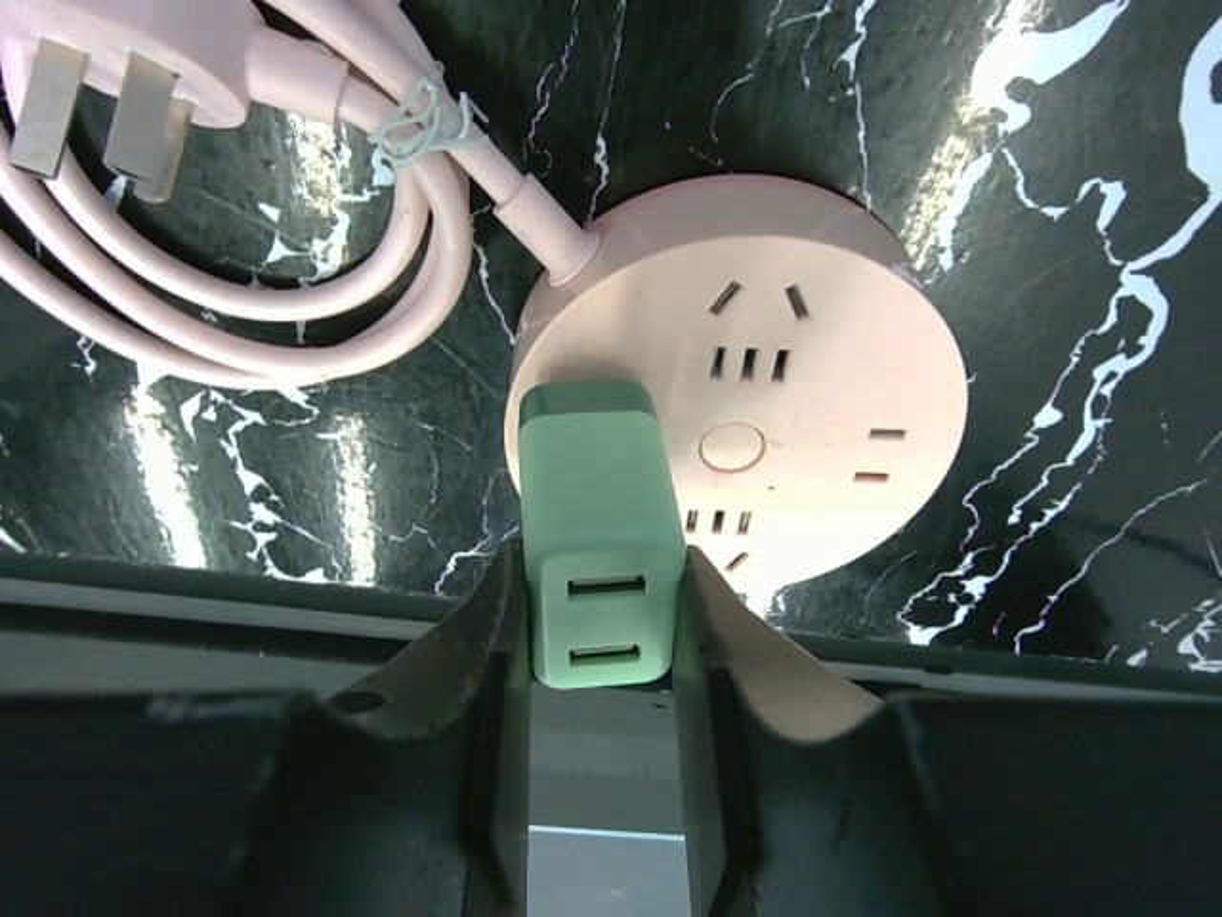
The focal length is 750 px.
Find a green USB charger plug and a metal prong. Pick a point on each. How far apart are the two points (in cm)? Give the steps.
Green USB charger plug: at (600, 511), depth ≈ 12.1 cm
Metal prong: at (58, 75), depth ≈ 11.5 cm
Gap in the image plane ≈ 10.8 cm
Depth gap = 12.1 - 11.5 = 0.6 cm
Total distance = √(gap in the image plane² + depth gap²) = √(10.8² + 0.6²) = 10.8 cm
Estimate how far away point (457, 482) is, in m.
0.211
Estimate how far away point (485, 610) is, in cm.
10.9
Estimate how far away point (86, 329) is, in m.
0.169
